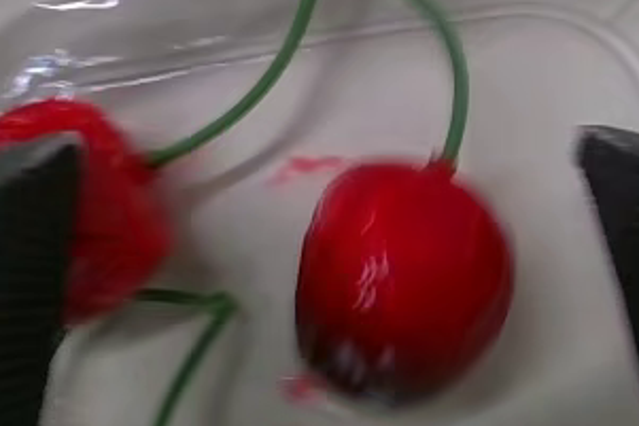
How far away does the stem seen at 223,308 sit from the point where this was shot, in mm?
118 millimetres
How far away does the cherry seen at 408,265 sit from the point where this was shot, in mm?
92 millimetres
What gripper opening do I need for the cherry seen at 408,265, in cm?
2.5 centimetres
